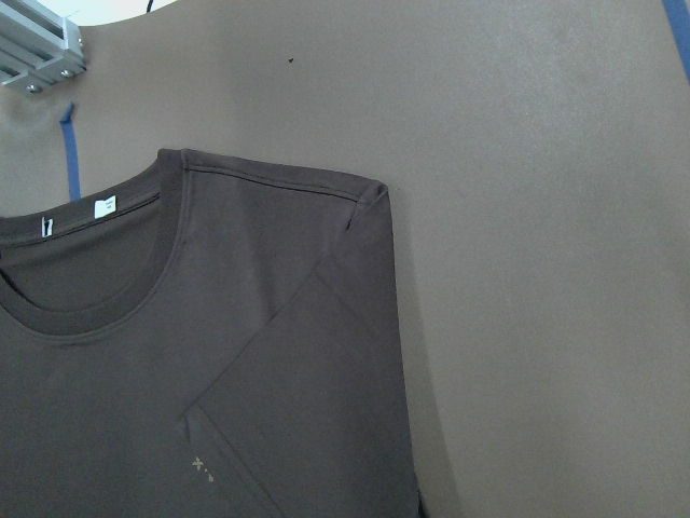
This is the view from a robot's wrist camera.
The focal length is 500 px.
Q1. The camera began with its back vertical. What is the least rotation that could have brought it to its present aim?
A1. Approx. 71 deg

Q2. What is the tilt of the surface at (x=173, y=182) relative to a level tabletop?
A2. Approx. 5 deg

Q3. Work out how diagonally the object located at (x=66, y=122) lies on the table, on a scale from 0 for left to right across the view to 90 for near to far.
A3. Approx. 82 deg

